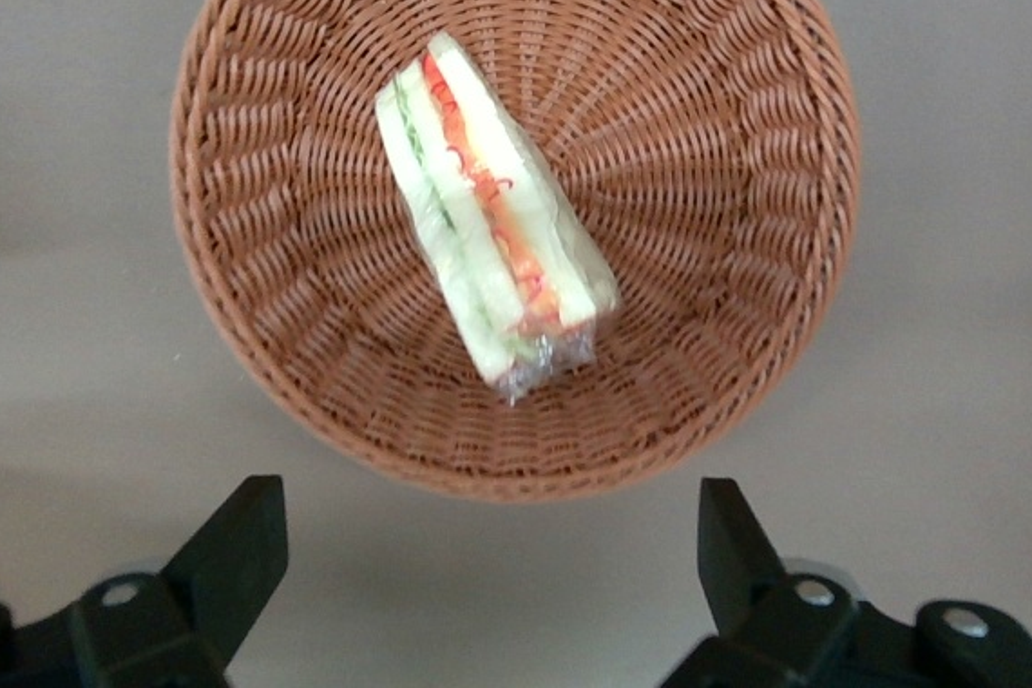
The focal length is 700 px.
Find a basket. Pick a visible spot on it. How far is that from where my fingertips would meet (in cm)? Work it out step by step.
Where the fingertips would meet: pixel (497, 488), depth ≈ 16.3 cm
Basket: pixel (726, 111), depth ≈ 32.9 cm
Ahead = object depth − fingertip depth = 32.9 − 16.3 = 16.6 cm
Right of the fingertips ≈ 9.5 cm
Down from the fingertips ≈ -12.3 cm
Distance = √(ahead² + right² + down²) = √(16.6² + 9.5² + (-12.3)²) = 22.7 cm
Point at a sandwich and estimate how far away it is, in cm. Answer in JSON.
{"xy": [487, 227], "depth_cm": 25.3}
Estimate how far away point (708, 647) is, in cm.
8.6
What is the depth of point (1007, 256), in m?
0.358
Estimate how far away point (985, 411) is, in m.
0.381
